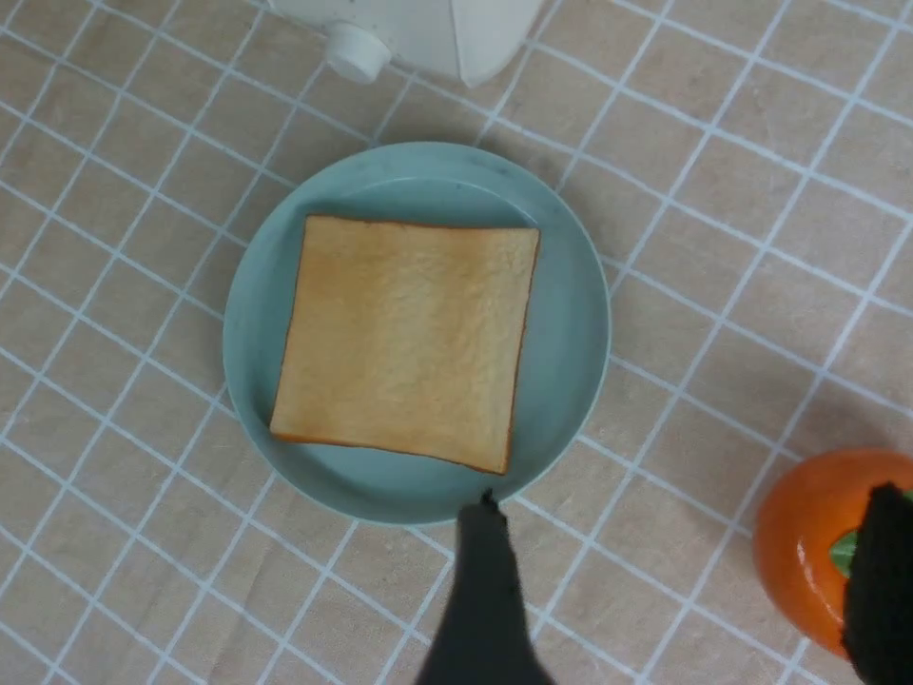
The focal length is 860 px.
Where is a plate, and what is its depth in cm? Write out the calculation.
Pixel: (445, 184)
Edges: (233, 403), (597, 261)
Apparent size = √((597 - 233)² + (403 - 261)²) = 391 px
Real size ≈ 18.7 cm
Distance = focal length × real size / apparent size = 860 × 18.7 / 391 = 41.1 cm
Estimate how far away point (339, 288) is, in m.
0.422
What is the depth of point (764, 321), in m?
0.394
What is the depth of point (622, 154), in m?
0.422
